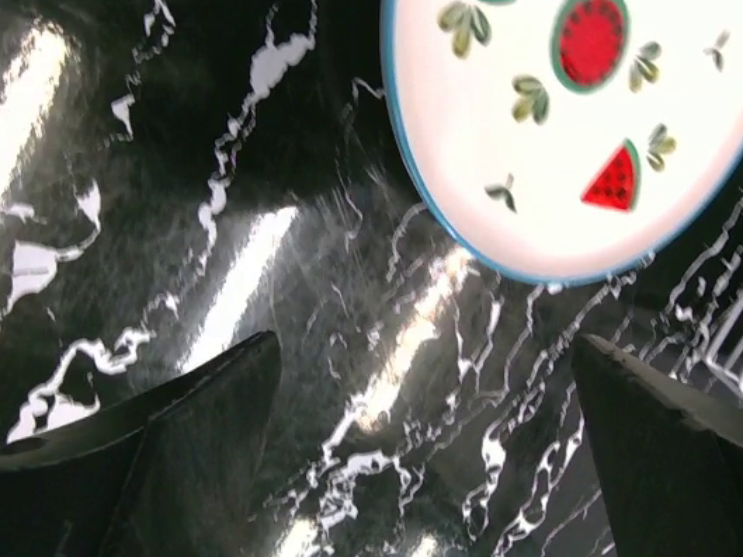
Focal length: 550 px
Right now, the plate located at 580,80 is fourteen centimetres from the gripper tips.
